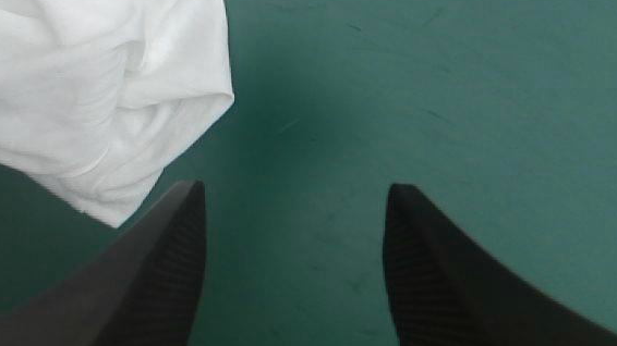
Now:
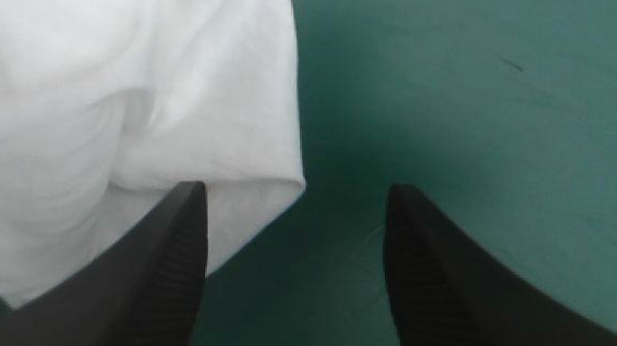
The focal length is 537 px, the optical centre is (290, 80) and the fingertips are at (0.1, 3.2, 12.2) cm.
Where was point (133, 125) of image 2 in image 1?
[131, 70]
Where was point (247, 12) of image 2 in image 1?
[196, 1]
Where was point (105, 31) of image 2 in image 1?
[111, 15]
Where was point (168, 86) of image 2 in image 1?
[151, 45]
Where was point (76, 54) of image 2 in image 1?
[95, 28]
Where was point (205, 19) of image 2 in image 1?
[171, 5]
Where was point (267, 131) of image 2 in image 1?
[212, 69]
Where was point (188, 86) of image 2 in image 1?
[162, 46]
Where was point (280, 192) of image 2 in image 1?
[220, 102]
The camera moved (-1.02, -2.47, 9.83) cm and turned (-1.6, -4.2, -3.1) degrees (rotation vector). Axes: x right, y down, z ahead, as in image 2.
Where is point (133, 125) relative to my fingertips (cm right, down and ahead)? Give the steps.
In image 1: (131, 70)
Lens distortion: small
Without the rotation = (131, 70) rotated by (1.6, 4.2, 3.1) degrees = (174, 48)
Shift in y = 48 - 125 = -77 px
Pixels from centre = 48 - 80 = -32 px
Depth = (focal length * move down - pixels from centre * move ahead) / shift = (537 * (-2.47) - (-32) * 9.83) / (-77) = (-1326.39 - (-314.56)) / (-77) = -1011.83 / (-77) = 13.1 cm
Right of the camera = (x - centre x) * depth / focal length = (133 - 290) * 13.1 / 537 = -3.8 cm
Down from the camera = (y - centre y) * depth / focal length = (125 - 80) * 13.1 / 537 = 1.1 cm
Offset = (right, down, depth) - fingertips = (-3.8, 1.1, 13.1) - (0.1, 3.2, 12.2) = (-3.9, -2.1, 0.9) cm
Would closing now pinch that exact spot? no
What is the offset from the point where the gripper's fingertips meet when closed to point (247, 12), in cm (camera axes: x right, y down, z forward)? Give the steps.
In image 1: (196, 1)
Lens distortion: small
Without the rotation = (196, 1) rotated by (1.6, 4.2, 3.1) degrees = (241, -17)
Shift in y = -17 - 12 = -29 px
Pixels from centre = -17 - 80 = -97 px
Depth = (focal length * move down - pixels from centre * move ahead) / shift = (537 * (-2.47) - (-97) * 9.83) / (-29) = (-1326.39 - (-953.51)) / (-29) = -372.88 / (-29) = 12.9 cm
Right of the camera = (x - centre x) * depth / focal length = (247 - 290) * 12.9 / 537 = -1.0 cm
Down from the camera = (y - centre y) * depth / focal length = (12 - 80) * 12.9 / 537 = -1.6 cm
Offset = (right, down, depth) - fingertips = (-1.0, -1.6, 12.9) - (0.1, 3.2, 12.2) = (-1.1, -4.8, 0.7) cm
Would closing now pinch that exact spot? no
